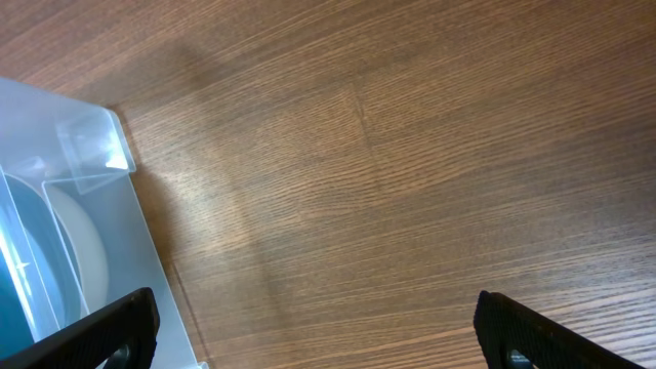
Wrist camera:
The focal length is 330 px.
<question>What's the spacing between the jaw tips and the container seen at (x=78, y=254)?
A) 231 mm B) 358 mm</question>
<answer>A) 231 mm</answer>
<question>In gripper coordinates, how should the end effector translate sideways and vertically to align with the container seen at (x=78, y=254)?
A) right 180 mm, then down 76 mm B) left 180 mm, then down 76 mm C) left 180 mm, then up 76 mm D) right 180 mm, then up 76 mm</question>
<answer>B) left 180 mm, then down 76 mm</answer>
